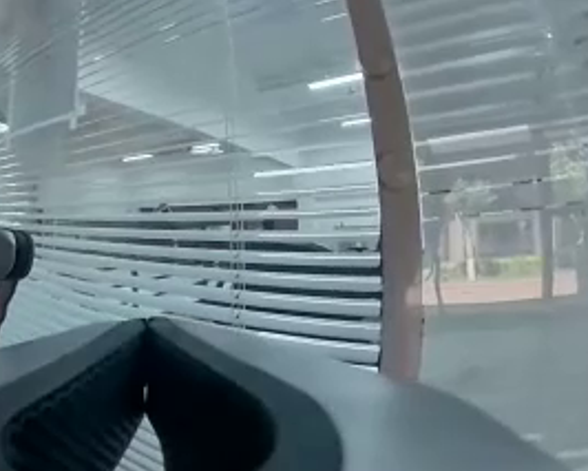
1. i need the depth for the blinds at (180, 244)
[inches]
17.1 inches.
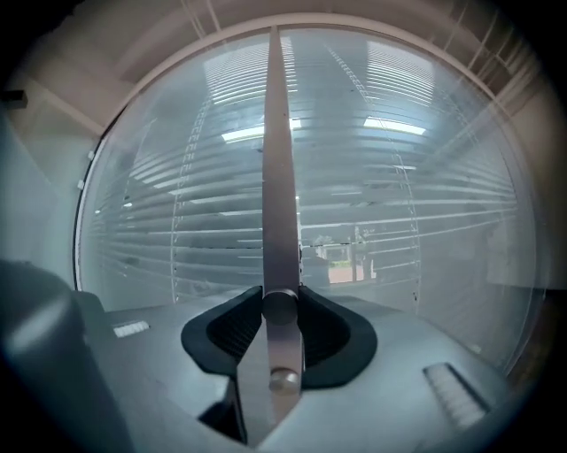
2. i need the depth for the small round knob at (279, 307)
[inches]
3.9 inches.
